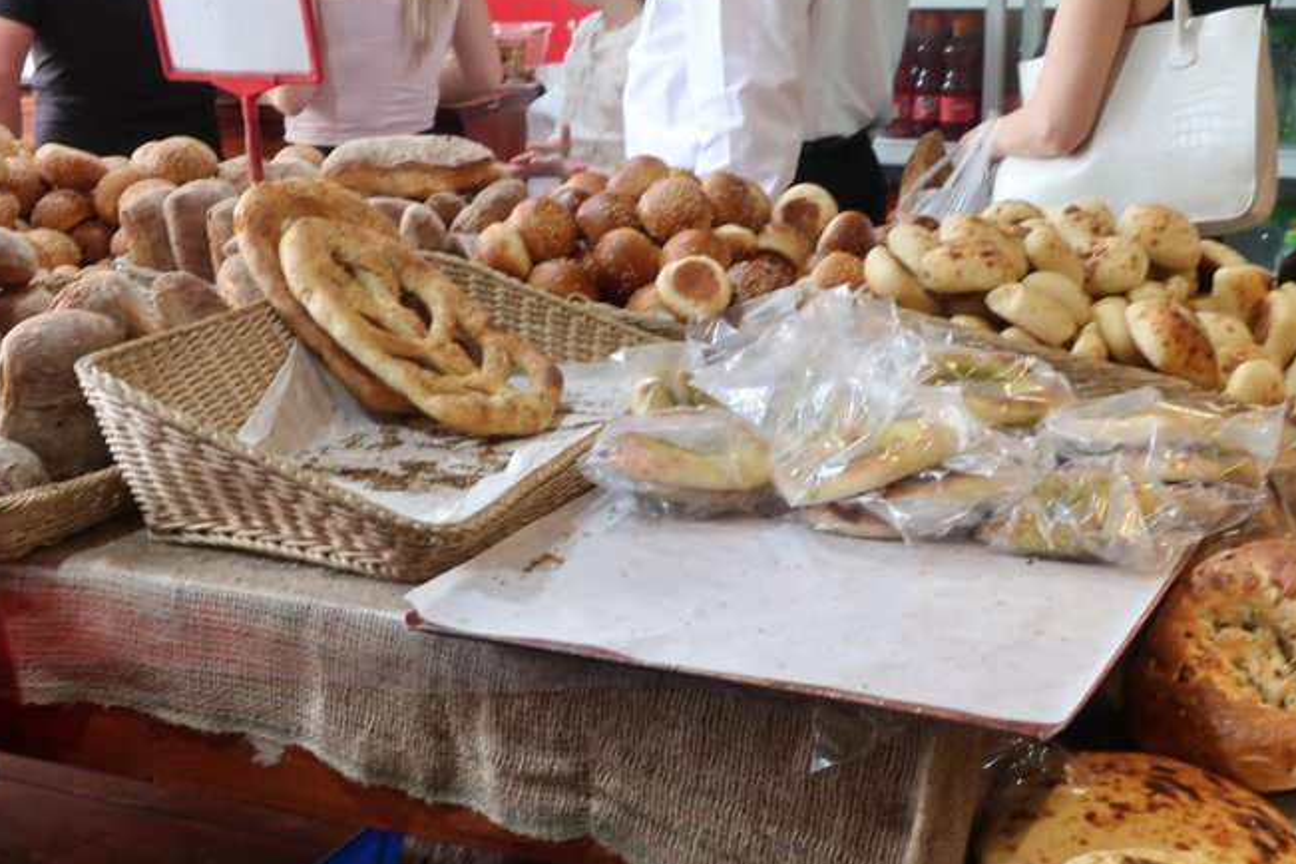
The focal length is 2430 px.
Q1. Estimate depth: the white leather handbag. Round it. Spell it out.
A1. two hundred ninety-seven centimetres

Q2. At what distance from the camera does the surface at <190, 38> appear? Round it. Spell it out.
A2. two hundred sixty-nine centimetres

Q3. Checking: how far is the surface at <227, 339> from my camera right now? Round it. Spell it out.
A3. two hundred twenty-two centimetres

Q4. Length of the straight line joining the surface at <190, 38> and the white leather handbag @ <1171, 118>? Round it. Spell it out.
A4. one hundred nineteen centimetres

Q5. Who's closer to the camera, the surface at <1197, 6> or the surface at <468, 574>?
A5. the surface at <468, 574>

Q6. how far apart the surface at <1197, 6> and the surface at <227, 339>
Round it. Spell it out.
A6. one hundred forty-three centimetres

